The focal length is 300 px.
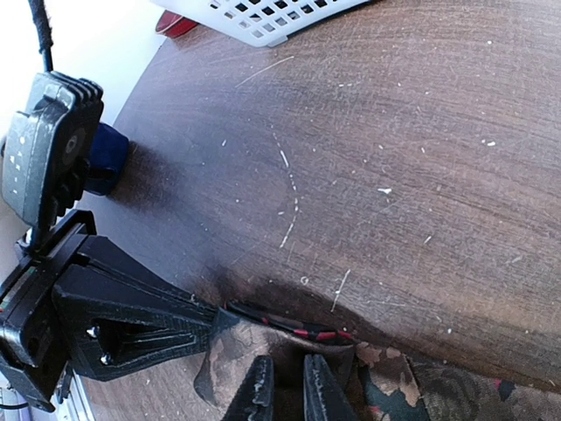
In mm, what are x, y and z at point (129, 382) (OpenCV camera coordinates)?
(-118, 133, 179)

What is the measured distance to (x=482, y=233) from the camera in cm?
8.8

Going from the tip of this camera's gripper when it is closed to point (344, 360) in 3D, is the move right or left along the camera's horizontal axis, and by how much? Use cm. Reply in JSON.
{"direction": "right", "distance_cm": 1.9}

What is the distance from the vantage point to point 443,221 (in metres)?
0.098

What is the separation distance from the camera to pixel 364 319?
104mm

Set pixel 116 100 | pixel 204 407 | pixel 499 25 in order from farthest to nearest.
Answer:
1. pixel 116 100
2. pixel 204 407
3. pixel 499 25

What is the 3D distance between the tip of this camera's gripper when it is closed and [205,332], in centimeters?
4.7

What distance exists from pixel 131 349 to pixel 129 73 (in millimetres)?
499

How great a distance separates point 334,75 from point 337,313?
12.6 centimetres

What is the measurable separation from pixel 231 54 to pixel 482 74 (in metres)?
0.215

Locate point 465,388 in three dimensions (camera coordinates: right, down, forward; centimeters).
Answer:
(5.9, 5.9, 7.3)

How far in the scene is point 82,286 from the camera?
0.099 meters

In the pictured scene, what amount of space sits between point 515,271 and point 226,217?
14.5cm

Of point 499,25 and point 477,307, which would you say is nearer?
point 477,307

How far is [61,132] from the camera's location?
0.074 meters

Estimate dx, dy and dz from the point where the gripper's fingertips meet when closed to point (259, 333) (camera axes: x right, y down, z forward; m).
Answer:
(-0.011, -0.011, 0.006)

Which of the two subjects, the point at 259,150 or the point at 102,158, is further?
the point at 102,158

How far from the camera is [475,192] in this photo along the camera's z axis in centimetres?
9.4

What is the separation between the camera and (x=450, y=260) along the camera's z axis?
0.092 metres

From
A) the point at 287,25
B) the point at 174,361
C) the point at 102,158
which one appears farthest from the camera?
the point at 102,158

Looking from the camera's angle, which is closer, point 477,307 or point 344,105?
point 477,307

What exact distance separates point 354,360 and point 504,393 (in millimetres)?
56

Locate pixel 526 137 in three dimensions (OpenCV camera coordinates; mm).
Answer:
(92, -27, 86)

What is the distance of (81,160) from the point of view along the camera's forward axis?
0.100 m

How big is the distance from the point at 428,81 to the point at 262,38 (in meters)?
0.127

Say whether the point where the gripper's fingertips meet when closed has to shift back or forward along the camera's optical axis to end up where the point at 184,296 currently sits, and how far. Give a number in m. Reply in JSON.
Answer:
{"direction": "forward", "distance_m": 0.034}

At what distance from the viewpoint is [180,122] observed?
258 mm
